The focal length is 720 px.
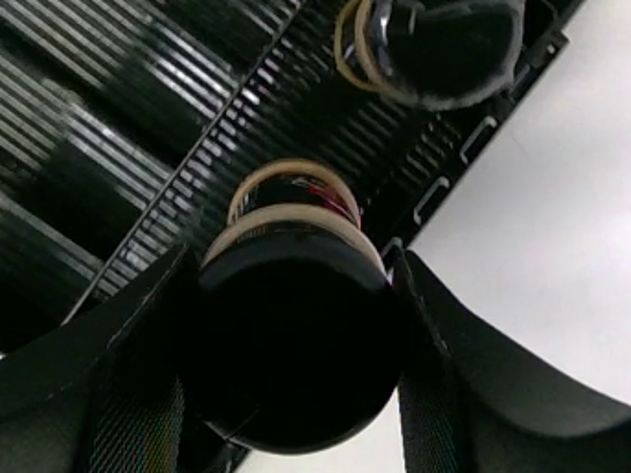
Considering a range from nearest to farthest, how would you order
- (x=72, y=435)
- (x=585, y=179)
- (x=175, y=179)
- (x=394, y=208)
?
(x=72, y=435) → (x=394, y=208) → (x=175, y=179) → (x=585, y=179)

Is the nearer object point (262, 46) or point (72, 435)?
point (72, 435)

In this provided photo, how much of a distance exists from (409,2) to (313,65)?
0.108 meters

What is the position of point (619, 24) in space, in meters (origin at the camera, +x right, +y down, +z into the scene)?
(0.128, -0.089, 0.294)

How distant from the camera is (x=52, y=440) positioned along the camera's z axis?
0.072 m

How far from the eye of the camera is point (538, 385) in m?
0.081

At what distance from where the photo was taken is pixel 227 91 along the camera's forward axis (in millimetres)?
279

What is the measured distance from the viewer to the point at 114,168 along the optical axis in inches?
11.06

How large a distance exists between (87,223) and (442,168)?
0.458 feet

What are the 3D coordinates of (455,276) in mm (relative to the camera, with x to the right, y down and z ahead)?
(60, 17, 312)

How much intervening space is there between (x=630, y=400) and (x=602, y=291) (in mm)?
55

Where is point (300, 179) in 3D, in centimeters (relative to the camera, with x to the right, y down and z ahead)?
(-0.3, -1.3, 16.4)

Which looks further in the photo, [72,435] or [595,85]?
[595,85]

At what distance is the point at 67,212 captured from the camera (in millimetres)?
283

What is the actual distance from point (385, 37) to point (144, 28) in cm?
12.7

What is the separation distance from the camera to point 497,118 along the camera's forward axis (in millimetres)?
247

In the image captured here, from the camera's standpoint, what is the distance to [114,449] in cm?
9.3

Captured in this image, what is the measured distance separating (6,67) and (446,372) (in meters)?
0.239

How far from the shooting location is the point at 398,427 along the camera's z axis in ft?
1.068

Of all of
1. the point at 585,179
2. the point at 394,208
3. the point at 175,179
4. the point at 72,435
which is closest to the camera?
the point at 72,435

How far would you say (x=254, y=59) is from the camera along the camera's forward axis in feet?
0.907

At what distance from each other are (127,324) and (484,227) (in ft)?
0.752

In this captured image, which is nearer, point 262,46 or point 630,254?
point 262,46
